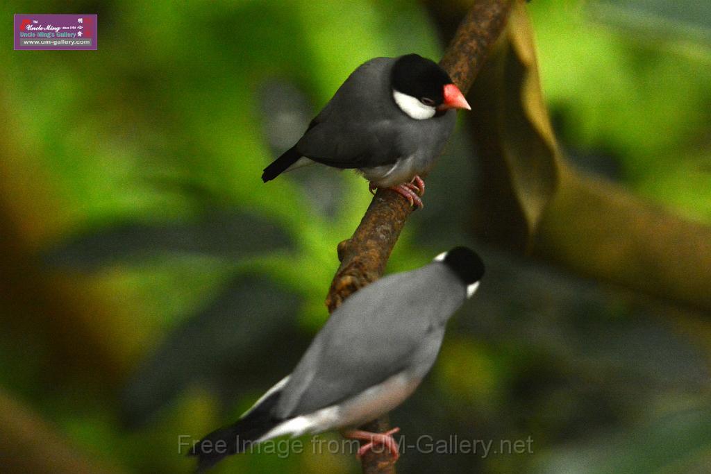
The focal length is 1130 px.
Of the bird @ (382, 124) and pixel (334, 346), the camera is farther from the bird @ (382, 124).
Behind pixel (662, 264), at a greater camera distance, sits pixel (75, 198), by 10.9 centimeters.
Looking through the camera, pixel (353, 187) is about 69.7 centimeters away.
